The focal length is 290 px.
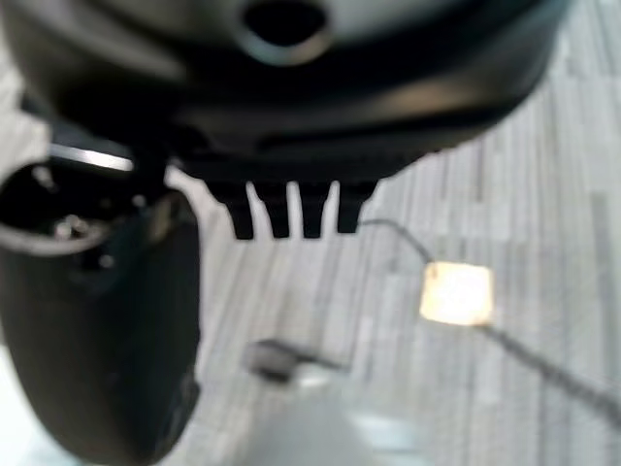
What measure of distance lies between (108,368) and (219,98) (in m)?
0.062

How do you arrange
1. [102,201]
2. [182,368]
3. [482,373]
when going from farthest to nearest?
[482,373]
[182,368]
[102,201]

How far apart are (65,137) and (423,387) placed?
0.666m

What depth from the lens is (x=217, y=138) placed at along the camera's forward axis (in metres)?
0.062

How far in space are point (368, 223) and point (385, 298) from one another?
0.598 feet

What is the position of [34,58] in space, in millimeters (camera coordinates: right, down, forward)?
(-45, -30, 47)

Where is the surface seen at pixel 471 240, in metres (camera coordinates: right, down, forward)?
(0.370, -0.006, 0.672)

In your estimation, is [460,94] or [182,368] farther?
[182,368]

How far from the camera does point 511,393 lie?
1.847ft

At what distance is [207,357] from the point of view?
66.3cm

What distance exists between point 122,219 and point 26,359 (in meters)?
0.035

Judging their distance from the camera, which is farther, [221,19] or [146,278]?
[146,278]

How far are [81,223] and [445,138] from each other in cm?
8.0

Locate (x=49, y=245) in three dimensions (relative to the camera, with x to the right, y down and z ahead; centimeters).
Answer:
(-4.9, 0.0, 5.5)

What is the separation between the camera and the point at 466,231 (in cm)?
67.9

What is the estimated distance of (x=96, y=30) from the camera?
0.044 meters

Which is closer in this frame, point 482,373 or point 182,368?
point 182,368

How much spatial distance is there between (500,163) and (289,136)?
2.668 feet

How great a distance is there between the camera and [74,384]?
2.52 inches

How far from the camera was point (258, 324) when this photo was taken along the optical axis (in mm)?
670

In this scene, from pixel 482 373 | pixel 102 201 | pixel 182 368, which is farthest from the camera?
pixel 482 373

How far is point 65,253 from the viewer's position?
55 mm

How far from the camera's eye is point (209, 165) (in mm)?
73
